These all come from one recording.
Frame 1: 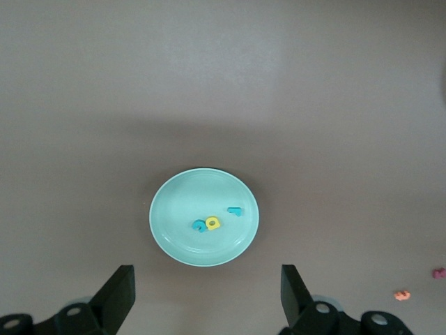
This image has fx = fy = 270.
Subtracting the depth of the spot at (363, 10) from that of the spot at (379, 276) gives 159 mm.
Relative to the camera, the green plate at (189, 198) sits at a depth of 501 mm.
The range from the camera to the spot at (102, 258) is 533 mm.
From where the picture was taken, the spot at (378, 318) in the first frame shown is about 97 mm away.
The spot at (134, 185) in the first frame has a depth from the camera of 493 mm.
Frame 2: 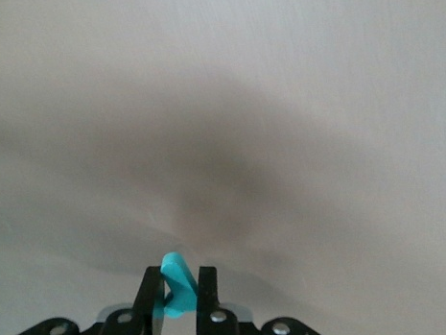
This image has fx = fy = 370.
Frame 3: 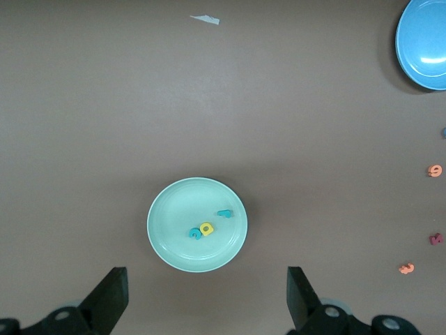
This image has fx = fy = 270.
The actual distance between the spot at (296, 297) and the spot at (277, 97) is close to 455 mm.
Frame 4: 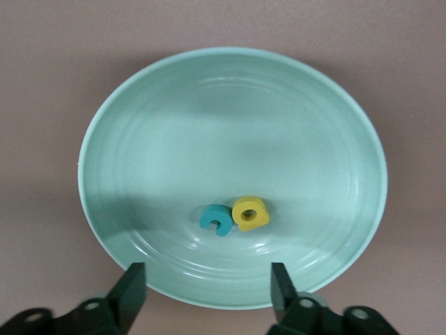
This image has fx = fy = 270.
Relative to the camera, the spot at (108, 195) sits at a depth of 191 mm.
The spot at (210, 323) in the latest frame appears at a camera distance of 280 mm.
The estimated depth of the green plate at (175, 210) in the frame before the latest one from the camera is 549 mm.
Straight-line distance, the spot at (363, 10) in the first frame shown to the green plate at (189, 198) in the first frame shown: 428 mm.
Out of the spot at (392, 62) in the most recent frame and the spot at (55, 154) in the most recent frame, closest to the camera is the spot at (392, 62) in the most recent frame.
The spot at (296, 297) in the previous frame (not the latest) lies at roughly 129 mm from the camera.
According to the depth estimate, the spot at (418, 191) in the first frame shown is 532 mm from the camera.
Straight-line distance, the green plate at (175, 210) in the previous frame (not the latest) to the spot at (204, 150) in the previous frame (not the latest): 135 mm.
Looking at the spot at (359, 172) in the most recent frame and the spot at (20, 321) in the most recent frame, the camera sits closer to the spot at (20, 321) in the most recent frame.
